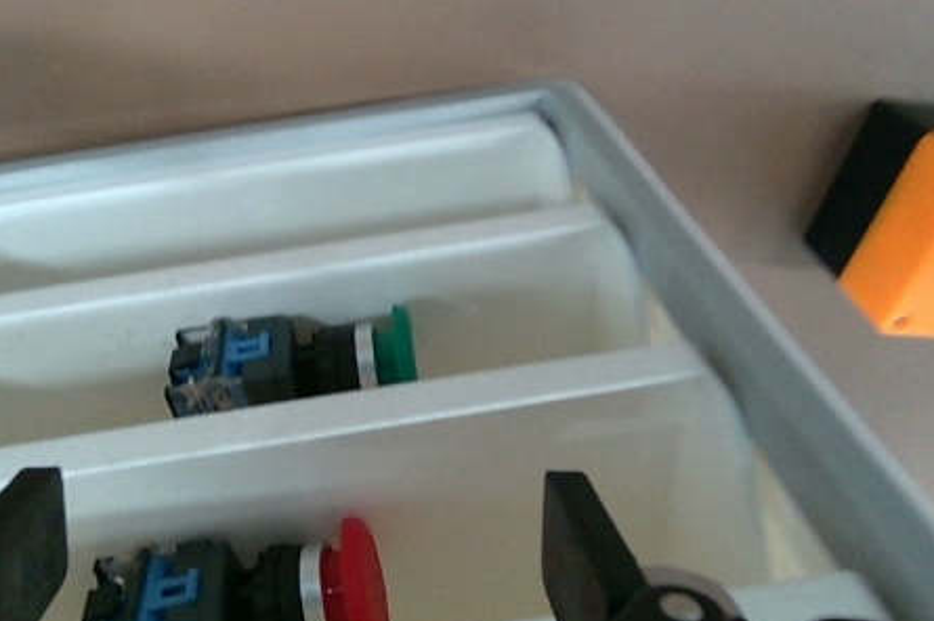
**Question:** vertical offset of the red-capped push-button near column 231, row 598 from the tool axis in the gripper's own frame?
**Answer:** down: 44mm

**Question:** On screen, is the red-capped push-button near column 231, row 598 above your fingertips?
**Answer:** no

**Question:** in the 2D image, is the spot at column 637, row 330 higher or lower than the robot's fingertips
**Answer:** higher

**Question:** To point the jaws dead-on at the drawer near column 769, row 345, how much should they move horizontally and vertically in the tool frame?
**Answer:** right: 112mm, then up: 26mm

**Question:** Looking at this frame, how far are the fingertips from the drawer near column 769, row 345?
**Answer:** 120mm

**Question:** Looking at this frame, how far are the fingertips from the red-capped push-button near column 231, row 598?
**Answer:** 66mm

